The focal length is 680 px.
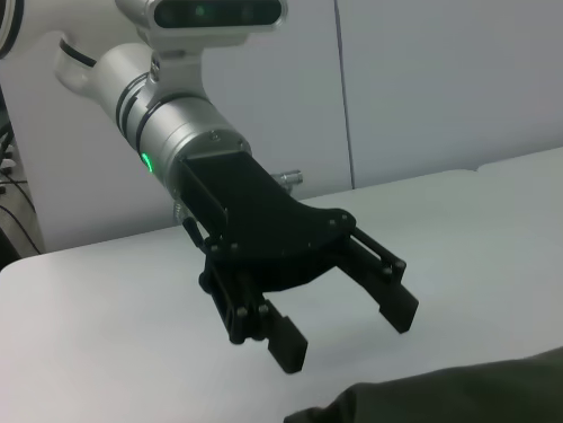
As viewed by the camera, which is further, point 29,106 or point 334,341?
point 29,106

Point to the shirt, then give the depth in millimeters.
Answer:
(479, 411), 441 millimeters

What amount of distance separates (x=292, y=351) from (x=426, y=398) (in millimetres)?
148

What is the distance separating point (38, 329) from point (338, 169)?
424 mm

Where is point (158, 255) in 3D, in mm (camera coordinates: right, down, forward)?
(-139, 50, 780)

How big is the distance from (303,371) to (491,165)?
0.496 m

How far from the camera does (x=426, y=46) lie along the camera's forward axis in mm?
864

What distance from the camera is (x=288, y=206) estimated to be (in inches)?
16.30

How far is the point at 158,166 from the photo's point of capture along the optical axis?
45.5 centimetres

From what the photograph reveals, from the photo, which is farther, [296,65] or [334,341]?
[296,65]

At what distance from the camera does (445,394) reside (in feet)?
1.507

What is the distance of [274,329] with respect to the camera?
362 millimetres

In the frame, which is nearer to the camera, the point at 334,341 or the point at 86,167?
the point at 334,341

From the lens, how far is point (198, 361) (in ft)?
1.844

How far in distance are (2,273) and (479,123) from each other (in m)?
0.626

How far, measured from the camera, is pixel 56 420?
0.517 meters

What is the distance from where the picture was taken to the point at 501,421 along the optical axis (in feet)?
1.412

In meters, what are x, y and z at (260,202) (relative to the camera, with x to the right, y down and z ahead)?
(-0.013, -0.005, 0.413)
